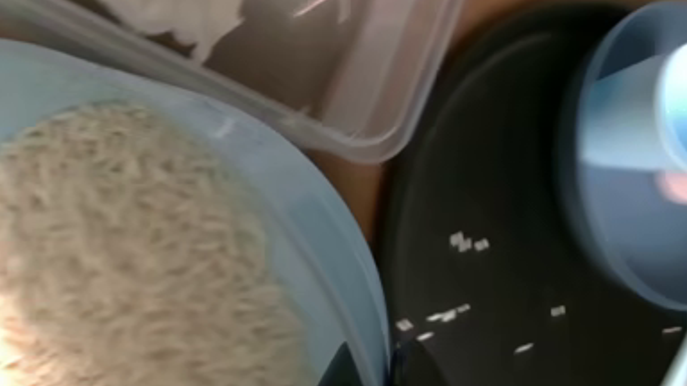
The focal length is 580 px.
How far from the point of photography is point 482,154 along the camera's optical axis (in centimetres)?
35.6

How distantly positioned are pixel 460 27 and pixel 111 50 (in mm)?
218

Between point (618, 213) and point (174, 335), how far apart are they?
0.357m

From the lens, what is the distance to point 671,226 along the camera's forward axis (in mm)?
413

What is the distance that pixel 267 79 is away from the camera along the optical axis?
30.3cm

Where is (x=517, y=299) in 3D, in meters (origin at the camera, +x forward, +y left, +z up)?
(0.362, -0.110, -0.067)

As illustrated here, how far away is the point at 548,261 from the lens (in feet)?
1.226

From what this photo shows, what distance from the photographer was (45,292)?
4.71 inches

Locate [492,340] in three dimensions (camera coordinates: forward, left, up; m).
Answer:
(0.354, -0.092, -0.090)

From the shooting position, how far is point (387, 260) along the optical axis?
32.0 centimetres

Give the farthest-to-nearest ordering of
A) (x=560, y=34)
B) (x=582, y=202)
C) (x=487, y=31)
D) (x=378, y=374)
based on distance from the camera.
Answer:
1. (x=560, y=34)
2. (x=487, y=31)
3. (x=582, y=202)
4. (x=378, y=374)

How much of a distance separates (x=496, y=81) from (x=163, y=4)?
0.204m

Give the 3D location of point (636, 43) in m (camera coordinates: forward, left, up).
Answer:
(0.361, -0.191, 0.097)

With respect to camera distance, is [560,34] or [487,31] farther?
[560,34]

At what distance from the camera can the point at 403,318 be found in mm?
331

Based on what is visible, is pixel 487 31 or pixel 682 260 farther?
pixel 682 260

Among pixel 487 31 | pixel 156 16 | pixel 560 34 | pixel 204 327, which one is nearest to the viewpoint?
pixel 204 327

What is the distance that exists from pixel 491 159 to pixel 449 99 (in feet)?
0.155

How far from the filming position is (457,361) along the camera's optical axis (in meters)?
0.343

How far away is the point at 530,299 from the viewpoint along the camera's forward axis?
0.366 meters

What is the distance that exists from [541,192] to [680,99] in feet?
0.337

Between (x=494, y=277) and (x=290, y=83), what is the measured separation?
0.171 metres

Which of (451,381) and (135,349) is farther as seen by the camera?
(451,381)
